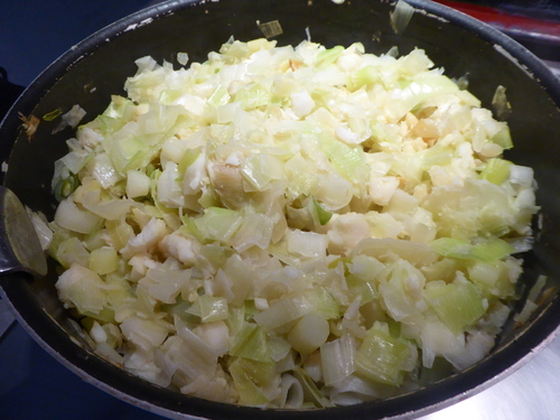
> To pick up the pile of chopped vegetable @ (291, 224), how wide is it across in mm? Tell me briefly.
About 230 millimetres across.
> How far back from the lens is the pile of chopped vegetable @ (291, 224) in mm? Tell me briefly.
Looks like 290 millimetres.
